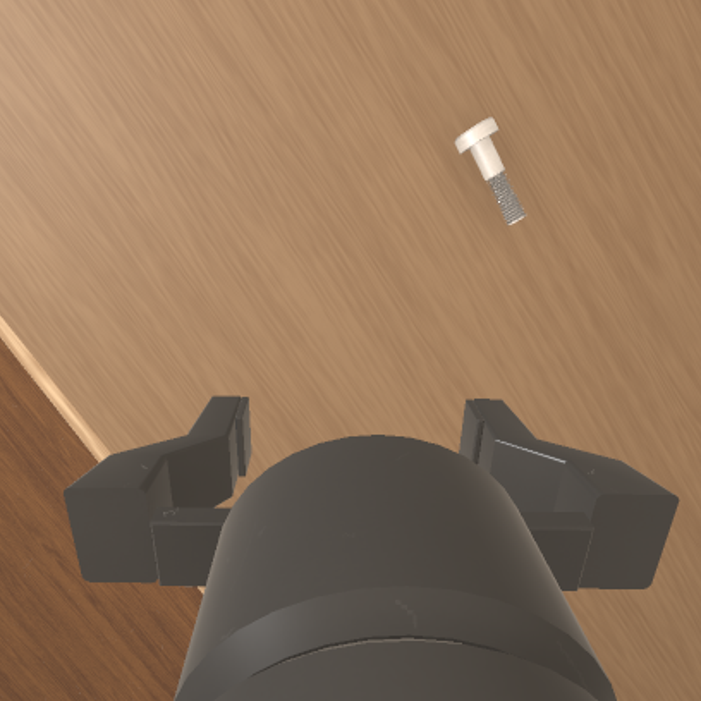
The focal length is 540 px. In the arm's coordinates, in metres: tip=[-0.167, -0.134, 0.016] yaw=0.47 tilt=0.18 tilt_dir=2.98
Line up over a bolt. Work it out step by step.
Bolt: at (492, 167)
Where the gripper would land: (371, 365)
Gap right in the picture: about 0.042 m
Gap up in the picture: about 0.080 m
Picture right, in the arm's axes = (cos(yaw), sin(yaw)) = (cos(0.47), sin(0.47)) = (0.892, 0.453)
Picture up, in the arm's axes = (-sin(yaw), cos(yaw)) = (-0.453, 0.892)
Move = gap right * picture right + gap up * picture up = 0.042 * (0.892, 0.453) + 0.080 * (-0.453, 0.892) = (0.001, 0.090) m
Target = tip + move = (-0.167, -0.134) + (0.001, 0.090) = (-0.166, -0.044) m
Distance to move = sqrt(0.001^2 + 0.090^2) = 0.090 m
Lined up to begin with (within 0.02 m)? 0.090 >= 0.02, so no
